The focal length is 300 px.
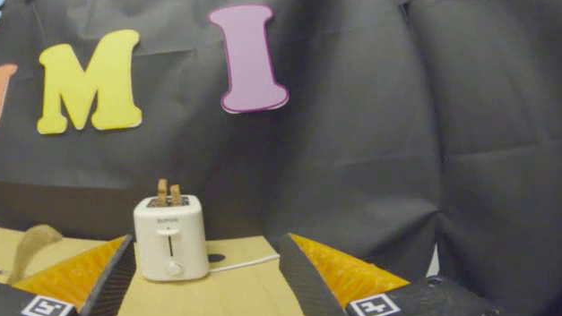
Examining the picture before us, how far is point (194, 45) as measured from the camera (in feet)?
2.134

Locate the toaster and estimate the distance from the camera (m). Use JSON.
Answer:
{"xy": [169, 235], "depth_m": 0.449}

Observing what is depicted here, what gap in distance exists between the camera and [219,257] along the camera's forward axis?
608mm

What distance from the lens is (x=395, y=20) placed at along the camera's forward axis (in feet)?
2.063

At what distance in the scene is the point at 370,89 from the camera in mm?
658

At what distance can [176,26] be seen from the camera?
64.9cm

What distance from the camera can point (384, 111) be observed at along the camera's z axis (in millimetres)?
656

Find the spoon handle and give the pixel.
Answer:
[31,245]

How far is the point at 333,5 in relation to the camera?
0.654 metres

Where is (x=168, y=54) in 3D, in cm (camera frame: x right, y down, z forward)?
(-26.9, -29.4, 64.7)

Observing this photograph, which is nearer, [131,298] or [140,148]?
[131,298]

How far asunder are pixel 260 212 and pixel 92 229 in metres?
0.441

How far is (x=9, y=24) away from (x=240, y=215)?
1.084 metres

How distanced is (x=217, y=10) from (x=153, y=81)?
265 millimetres

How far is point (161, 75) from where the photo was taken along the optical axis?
2.127 ft

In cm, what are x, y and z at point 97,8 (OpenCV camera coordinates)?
(-51.2, -50.3, 63.5)

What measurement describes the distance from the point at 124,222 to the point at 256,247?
1.100 ft

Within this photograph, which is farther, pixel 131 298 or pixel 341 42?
pixel 341 42
